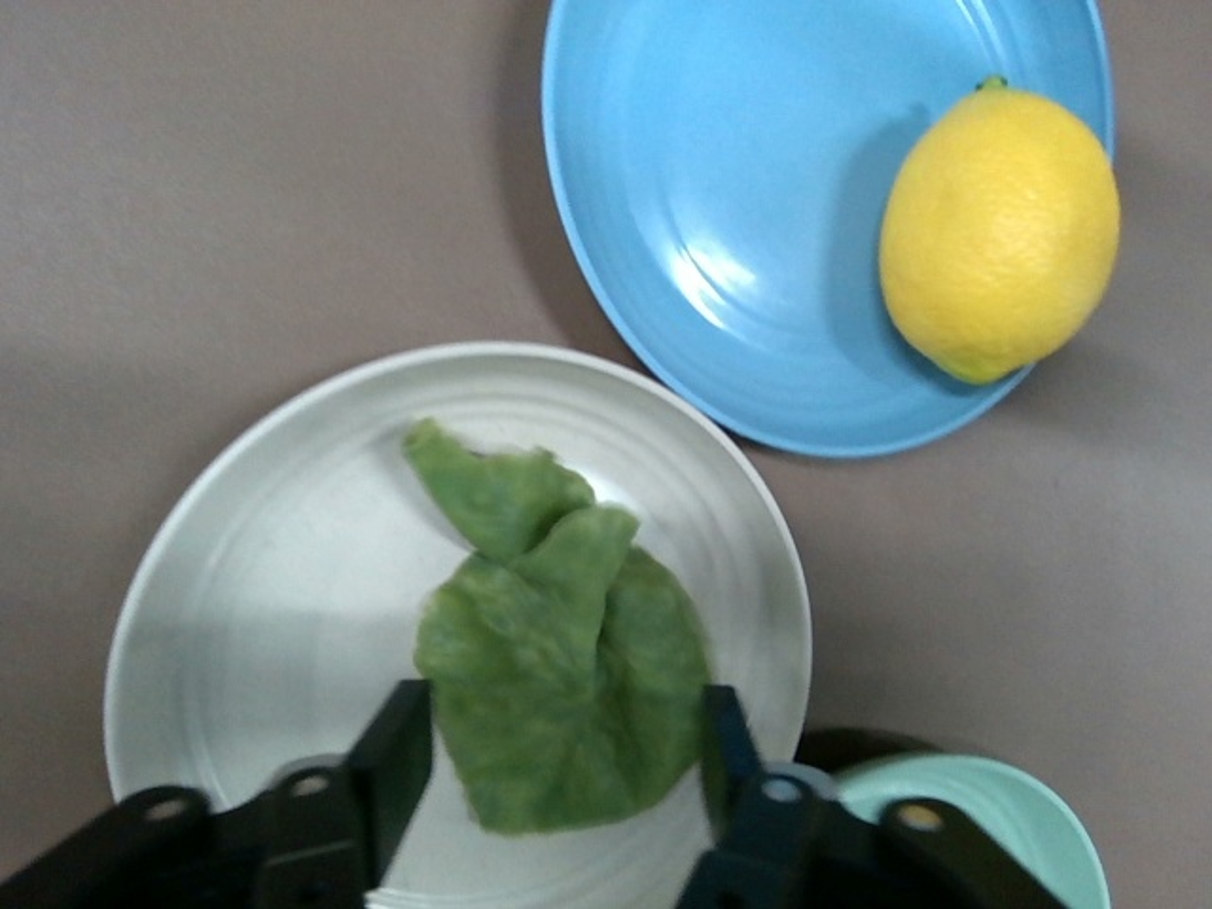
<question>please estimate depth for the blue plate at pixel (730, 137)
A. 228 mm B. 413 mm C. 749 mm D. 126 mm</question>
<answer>A</answer>
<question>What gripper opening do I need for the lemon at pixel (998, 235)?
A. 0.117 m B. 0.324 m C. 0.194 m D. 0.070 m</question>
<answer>D</answer>
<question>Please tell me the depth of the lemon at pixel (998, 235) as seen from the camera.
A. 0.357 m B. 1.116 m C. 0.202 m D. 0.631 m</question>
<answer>C</answer>
